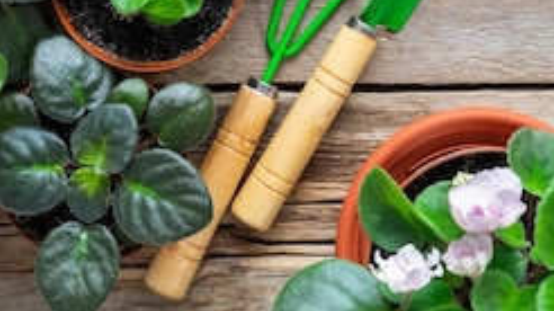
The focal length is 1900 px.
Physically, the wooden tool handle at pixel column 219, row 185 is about 12cm in length.
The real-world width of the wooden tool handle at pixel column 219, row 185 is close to 2cm.
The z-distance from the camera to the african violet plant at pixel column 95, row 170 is 89cm.
